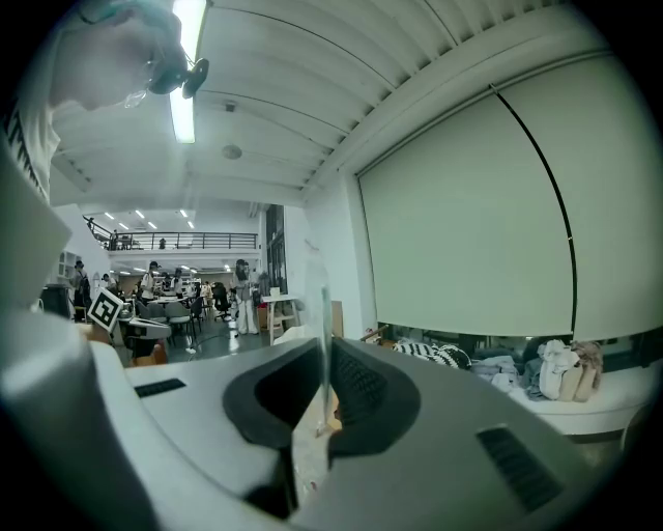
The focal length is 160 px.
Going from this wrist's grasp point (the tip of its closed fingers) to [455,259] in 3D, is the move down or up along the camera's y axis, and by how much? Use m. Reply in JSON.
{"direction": "up", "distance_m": 0.080}

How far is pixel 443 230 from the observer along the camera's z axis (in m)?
1.111

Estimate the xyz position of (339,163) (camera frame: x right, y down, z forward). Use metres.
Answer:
(0.112, -1.273, 1.806)

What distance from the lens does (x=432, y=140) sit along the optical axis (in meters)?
1.068

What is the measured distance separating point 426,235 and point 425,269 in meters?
0.292

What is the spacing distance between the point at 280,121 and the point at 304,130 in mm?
280

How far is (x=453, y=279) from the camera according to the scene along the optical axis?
41.84 inches

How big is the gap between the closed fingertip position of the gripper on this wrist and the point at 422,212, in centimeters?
151.0

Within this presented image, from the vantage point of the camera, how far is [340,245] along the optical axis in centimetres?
193.1

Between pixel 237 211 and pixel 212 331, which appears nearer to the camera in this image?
pixel 212 331

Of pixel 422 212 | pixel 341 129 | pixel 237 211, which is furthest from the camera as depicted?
pixel 237 211

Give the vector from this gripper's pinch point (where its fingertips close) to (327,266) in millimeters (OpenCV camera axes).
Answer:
(-30, -14, 2069)

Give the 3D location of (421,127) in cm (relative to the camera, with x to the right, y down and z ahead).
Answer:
(87.7, -131.8, 110.9)

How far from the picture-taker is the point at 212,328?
3116 millimetres

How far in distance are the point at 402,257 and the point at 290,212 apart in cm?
276.8

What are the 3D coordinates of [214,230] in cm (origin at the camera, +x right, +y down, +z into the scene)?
(-379.7, -106.8, 443.9)

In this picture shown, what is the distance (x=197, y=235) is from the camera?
4272 mm

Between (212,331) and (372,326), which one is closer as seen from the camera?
(372,326)

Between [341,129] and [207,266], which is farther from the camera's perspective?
[207,266]

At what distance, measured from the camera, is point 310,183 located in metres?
2.341

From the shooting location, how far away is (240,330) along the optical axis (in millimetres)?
2941

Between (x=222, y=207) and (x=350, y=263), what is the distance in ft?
16.958

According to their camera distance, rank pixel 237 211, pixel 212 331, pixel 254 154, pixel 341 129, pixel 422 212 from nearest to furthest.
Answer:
pixel 422 212, pixel 341 129, pixel 254 154, pixel 212 331, pixel 237 211

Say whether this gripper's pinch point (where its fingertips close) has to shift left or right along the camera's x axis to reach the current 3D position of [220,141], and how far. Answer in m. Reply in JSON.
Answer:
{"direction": "left", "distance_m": 1.282}

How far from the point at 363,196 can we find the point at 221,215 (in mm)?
4967

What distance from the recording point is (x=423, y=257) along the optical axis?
1.277 m

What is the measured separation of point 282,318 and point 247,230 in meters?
3.872
